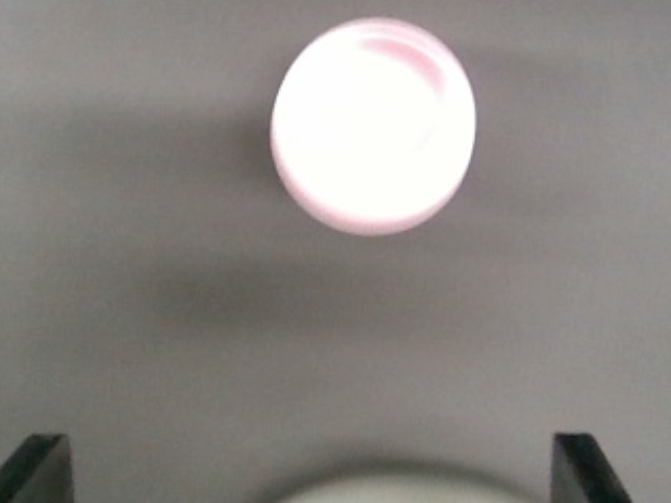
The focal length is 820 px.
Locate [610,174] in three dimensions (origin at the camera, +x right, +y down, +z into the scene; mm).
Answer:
(132, -37, 386)

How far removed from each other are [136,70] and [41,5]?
2.22 inches

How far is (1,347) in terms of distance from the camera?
1.480ft

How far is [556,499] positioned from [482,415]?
0.934ft

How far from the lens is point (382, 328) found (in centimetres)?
42.2

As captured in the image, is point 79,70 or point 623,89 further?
point 79,70

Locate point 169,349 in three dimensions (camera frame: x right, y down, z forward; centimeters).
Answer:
(-8.7, 5.1, 44.0)

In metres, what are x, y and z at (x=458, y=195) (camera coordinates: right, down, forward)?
(0.060, -0.028, 0.397)

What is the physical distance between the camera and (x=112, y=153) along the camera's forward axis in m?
0.41

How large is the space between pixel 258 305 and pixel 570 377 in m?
0.16

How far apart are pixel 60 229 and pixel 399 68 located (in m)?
0.22

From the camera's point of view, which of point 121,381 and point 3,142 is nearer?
point 3,142

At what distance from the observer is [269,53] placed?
387 mm

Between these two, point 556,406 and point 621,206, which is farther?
point 556,406

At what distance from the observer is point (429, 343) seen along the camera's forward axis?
16.60 inches

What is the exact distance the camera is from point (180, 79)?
39.6cm

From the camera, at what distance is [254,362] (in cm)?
43.6

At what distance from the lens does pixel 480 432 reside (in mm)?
433

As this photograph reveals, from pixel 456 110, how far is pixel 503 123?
8.6 centimetres

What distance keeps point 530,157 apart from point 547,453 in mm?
157

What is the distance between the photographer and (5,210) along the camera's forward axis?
427 mm

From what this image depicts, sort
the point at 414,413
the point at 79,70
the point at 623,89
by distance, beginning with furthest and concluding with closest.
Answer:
1. the point at 414,413
2. the point at 79,70
3. the point at 623,89

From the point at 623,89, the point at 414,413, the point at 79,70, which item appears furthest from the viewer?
the point at 414,413
